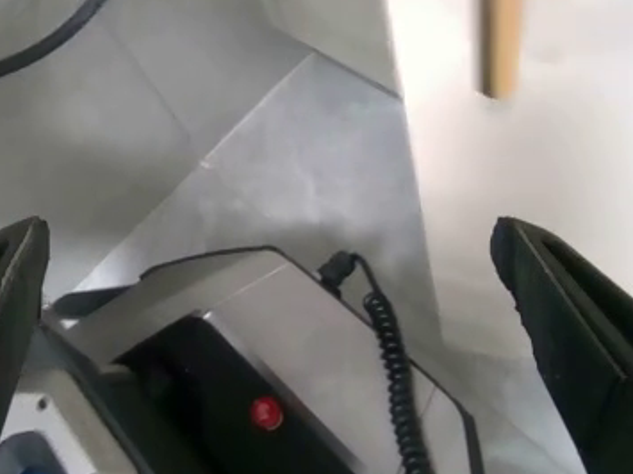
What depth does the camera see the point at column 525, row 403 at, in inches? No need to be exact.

27 inches.

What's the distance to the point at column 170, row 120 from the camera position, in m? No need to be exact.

0.87 metres.

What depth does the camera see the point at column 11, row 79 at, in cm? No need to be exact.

67 centimetres.

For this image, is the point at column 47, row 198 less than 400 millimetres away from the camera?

Nope.

